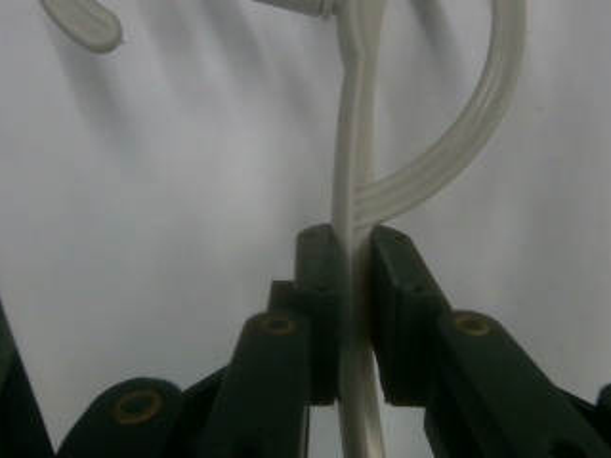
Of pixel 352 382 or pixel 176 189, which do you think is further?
pixel 176 189

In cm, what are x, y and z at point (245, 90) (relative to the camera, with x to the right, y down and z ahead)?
(-2.1, -4.9, 14.6)

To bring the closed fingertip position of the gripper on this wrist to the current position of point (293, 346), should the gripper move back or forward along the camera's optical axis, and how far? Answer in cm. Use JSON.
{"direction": "back", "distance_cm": 4.9}

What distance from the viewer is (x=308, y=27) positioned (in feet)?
0.49

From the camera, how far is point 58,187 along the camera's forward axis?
13.9 centimetres

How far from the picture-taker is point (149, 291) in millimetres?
138

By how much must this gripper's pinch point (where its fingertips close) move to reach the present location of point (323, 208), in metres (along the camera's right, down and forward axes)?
(-0.004, -0.014, 0.031)

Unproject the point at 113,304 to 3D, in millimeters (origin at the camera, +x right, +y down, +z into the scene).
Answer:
(-63, 25, 137)

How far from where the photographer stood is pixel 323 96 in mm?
147

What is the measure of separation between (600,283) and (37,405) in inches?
7.68

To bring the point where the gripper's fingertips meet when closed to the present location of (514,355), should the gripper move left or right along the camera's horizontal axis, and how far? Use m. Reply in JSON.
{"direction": "right", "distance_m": 0.021}

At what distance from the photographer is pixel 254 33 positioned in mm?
148

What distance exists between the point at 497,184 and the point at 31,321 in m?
0.16

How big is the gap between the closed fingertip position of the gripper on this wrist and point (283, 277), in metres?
0.03

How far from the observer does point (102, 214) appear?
13.9 cm

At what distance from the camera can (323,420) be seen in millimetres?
127

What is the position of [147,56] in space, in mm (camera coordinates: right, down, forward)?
(-55, -60, 145)

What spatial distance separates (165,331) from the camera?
137mm

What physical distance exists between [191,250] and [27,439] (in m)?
0.14

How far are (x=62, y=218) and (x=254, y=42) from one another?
8.9cm

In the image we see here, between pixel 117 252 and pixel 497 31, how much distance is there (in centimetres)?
14.7

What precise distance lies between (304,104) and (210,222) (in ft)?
0.17

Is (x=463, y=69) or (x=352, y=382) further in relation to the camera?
(x=463, y=69)

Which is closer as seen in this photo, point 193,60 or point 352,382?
point 352,382

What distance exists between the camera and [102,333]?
0.14 metres
